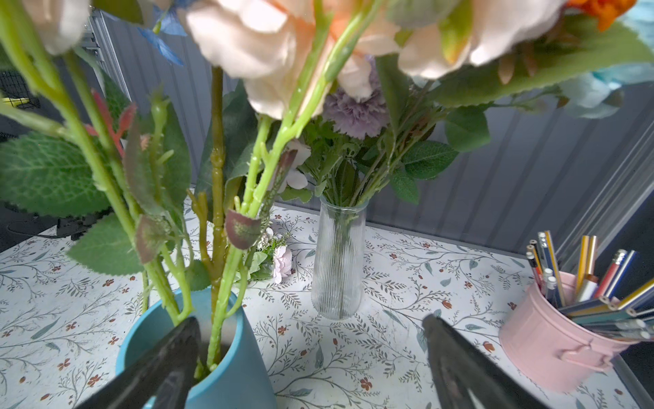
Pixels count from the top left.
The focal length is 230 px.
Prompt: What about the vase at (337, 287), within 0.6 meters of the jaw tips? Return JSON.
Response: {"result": true}

